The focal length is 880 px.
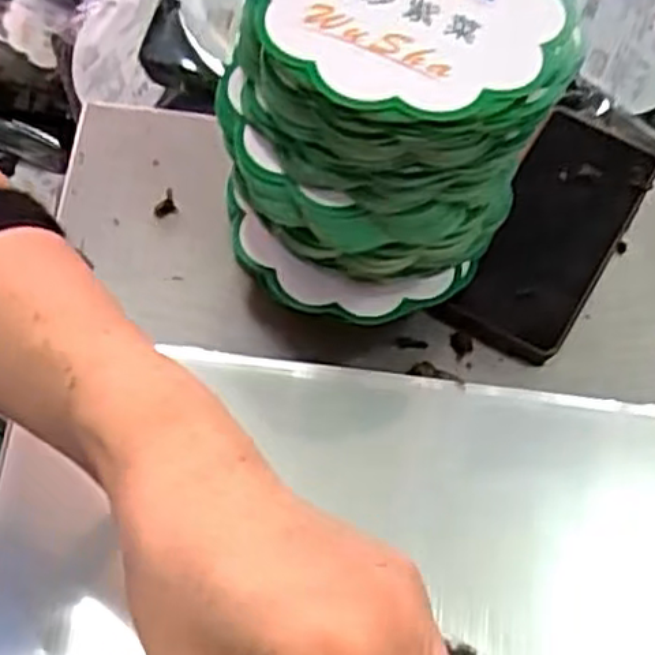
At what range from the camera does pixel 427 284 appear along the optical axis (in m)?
0.486

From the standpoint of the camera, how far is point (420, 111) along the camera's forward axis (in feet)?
1.259

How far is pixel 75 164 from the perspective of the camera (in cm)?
56.2

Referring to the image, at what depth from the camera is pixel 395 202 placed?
0.416m

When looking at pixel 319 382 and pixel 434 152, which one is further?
pixel 319 382

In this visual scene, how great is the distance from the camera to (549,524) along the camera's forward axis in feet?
1.614

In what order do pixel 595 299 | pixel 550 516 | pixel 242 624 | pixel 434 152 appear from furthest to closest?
pixel 595 299 > pixel 550 516 > pixel 434 152 > pixel 242 624

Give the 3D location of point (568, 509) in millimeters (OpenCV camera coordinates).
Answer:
(134, 103, 493)

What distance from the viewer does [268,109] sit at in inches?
16.37

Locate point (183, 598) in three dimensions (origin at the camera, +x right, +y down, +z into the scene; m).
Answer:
(-0.035, 0.066, 0.205)

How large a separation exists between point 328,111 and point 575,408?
219mm

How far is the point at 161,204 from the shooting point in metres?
0.541

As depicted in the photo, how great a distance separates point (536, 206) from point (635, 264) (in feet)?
0.227

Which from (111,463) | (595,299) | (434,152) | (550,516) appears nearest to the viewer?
(111,463)

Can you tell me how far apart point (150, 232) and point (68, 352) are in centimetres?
29.2

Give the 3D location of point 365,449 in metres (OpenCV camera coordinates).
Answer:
(0.021, 0.070, 0.497)

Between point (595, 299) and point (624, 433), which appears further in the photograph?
point (595, 299)

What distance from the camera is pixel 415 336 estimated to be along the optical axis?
0.521m

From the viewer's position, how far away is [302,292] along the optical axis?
47.1 cm

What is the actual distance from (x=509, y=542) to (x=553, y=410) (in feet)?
0.254

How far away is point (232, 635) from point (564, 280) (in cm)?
38.0

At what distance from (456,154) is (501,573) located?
232 mm

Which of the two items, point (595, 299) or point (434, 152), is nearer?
point (434, 152)
